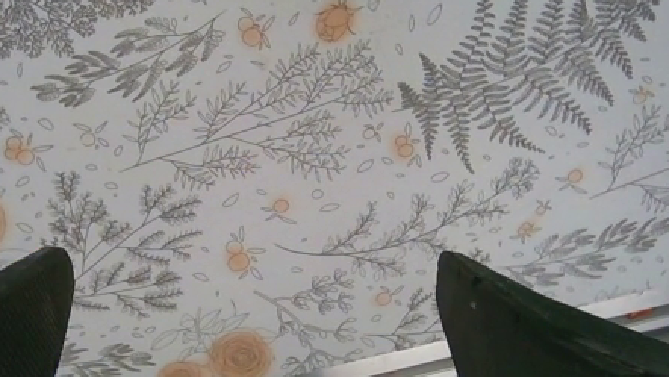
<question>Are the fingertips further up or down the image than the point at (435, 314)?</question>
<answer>Up.</answer>
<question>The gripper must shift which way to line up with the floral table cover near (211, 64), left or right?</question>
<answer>Left.</answer>
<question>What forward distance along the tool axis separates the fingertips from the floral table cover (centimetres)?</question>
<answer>17.9 centimeters.</answer>
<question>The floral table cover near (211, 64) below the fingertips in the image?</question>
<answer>No.</answer>
